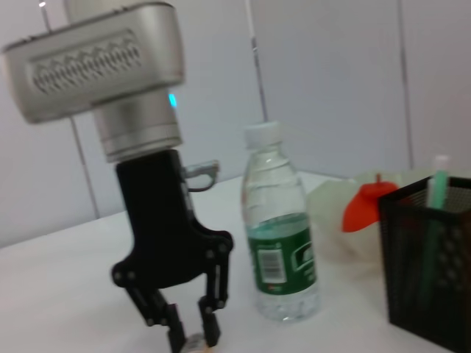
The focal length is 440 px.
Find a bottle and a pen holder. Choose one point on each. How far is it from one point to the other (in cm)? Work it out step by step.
Bottle: at (274, 195), depth ≈ 38.1 cm
Pen holder: at (425, 242), depth ≈ 32.2 cm
Gap in the image plane ≈ 10.8 cm
Depth gap = 38.1 - 32.2 = 5.9 cm
Total distance = √(gap in the image plane² + depth gap²) = √(10.8² + 5.9²) = 12.3 cm
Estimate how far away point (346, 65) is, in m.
0.75
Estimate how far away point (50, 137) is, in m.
0.83
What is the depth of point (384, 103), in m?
0.70
